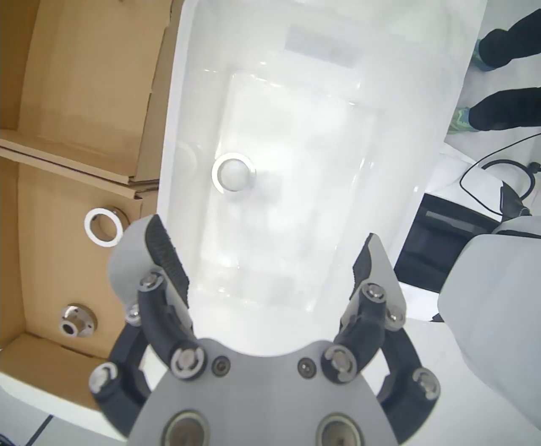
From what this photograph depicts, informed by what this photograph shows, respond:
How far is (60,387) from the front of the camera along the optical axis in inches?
9.98

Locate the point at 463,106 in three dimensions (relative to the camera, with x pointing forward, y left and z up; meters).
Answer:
(0.884, -0.961, 0.573)

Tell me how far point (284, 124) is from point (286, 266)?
173mm

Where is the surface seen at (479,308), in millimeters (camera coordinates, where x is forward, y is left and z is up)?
(227, -268, -102)

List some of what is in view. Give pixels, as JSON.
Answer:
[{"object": "silver metal ring", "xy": [233, 172]}, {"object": "clear plastic bin", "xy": [169, 127]}]

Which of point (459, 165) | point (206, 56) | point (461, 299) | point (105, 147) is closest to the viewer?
point (206, 56)

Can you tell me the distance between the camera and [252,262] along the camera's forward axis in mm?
267

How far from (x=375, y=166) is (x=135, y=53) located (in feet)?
0.981

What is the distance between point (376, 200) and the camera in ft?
0.810

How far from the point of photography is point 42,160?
17.2 cm

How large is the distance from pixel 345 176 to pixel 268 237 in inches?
4.68

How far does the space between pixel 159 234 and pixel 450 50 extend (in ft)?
1.177

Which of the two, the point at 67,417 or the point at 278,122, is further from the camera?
the point at 67,417

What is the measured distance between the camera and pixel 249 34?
204 millimetres

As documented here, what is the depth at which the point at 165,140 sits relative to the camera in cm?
14.4

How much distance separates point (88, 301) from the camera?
0.280m

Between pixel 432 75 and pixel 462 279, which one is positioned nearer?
pixel 432 75

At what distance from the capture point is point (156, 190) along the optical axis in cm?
21.7
